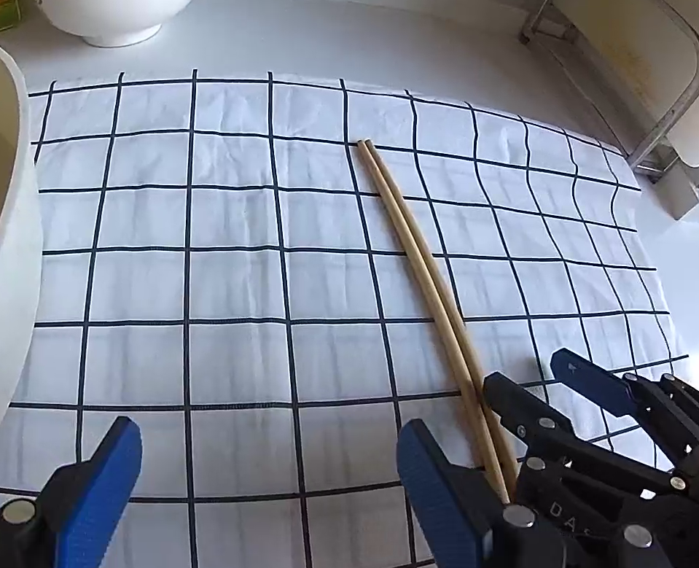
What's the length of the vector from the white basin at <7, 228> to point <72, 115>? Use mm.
157 mm
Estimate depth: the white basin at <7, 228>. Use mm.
104 mm
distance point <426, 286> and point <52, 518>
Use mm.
200 mm
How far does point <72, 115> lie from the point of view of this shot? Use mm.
219 mm
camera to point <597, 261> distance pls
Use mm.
296 mm
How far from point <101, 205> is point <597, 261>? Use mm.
326 mm
